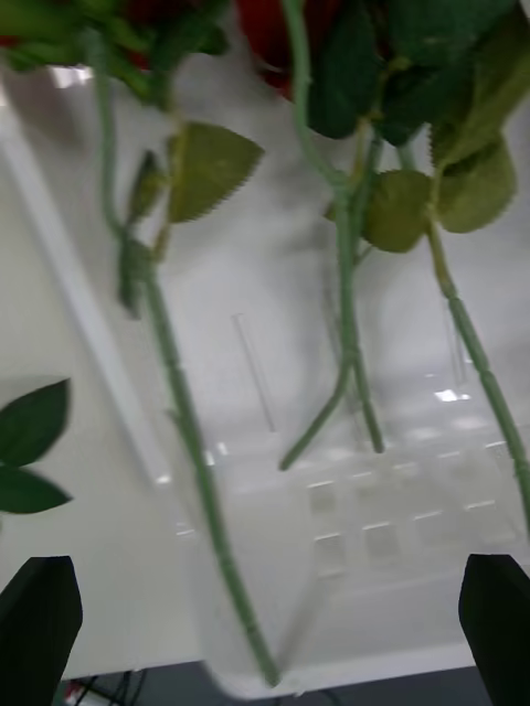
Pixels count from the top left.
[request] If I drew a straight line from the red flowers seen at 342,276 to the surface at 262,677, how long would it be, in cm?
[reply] 17.4
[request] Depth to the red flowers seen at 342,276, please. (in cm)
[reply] 20.4
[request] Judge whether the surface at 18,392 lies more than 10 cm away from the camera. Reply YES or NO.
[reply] YES
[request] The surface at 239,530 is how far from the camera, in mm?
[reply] 239
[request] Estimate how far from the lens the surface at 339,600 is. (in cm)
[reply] 18.8
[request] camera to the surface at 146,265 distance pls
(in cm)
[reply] 22.6
